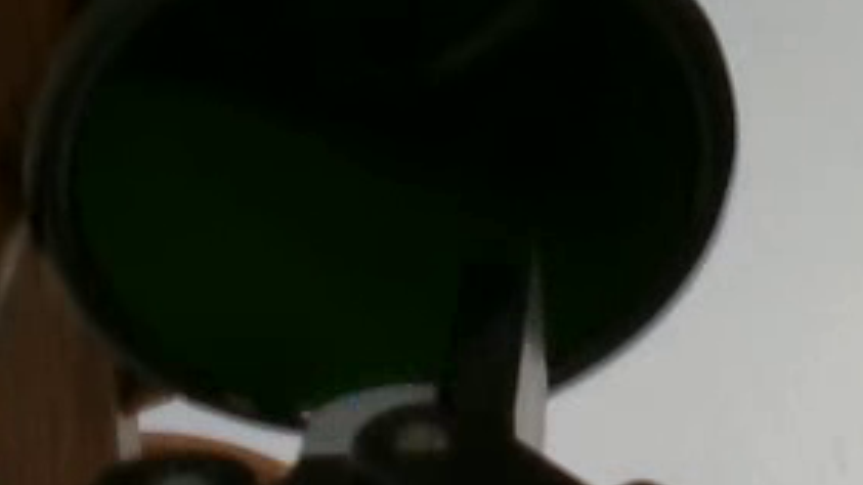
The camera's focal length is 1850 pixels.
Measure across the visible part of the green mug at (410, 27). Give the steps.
Actual span ≈ 7.8 cm
Opposite edges: (94, 1), (719, 53)
Span in pixels = √((719 − 94)² + (53 − 1)²) = 627 px
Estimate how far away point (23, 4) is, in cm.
25.1
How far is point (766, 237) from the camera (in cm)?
55.7
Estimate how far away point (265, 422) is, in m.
0.260
